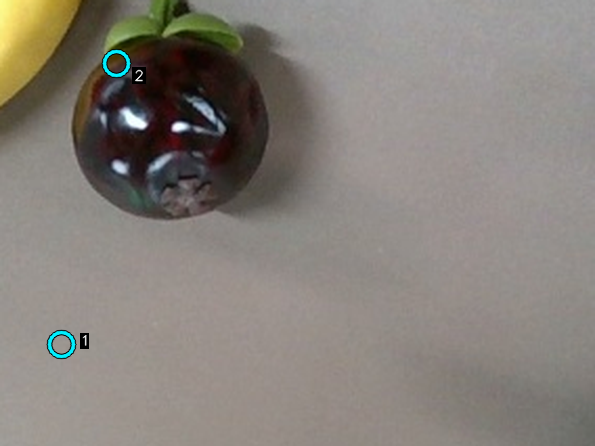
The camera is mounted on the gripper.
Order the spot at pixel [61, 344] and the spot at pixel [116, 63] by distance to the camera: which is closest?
spot at pixel [116, 63]
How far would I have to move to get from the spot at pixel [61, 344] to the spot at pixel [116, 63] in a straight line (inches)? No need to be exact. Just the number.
6
